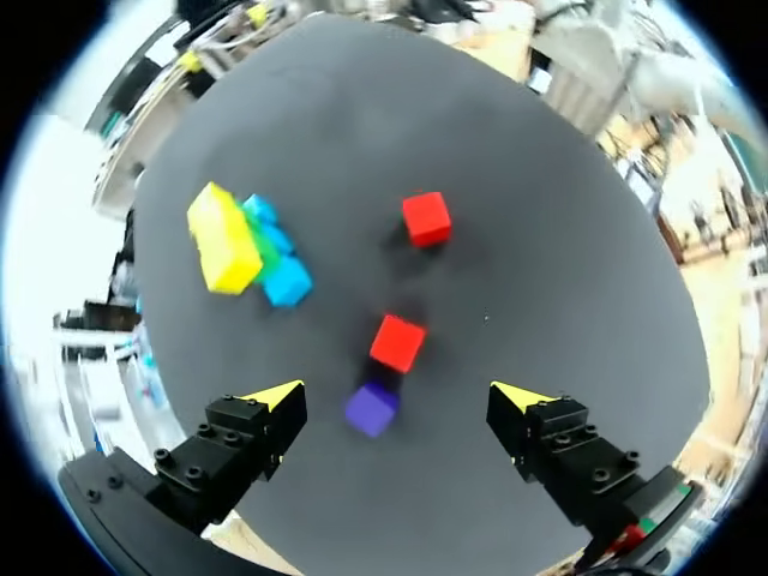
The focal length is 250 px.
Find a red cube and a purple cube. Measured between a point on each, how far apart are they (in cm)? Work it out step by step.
Red cube: pixel (425, 210), depth ≈ 17.9 cm
Purple cube: pixel (372, 408), depth ≈ 17.1 cm
Gap across the image ≈ 15.0 cm
Depth gap = 17.9 − 17.1 = 0.8 cm
Total distance = √(gap across the image² + depth gap²) = √(15.0² + 0.8²) = 15.0 cm
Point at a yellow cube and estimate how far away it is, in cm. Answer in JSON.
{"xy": [231, 261], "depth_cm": 13.8}
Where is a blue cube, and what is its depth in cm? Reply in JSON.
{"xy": [289, 282], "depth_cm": 19.4}
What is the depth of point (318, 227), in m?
0.23
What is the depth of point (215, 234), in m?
0.14
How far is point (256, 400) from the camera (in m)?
0.08
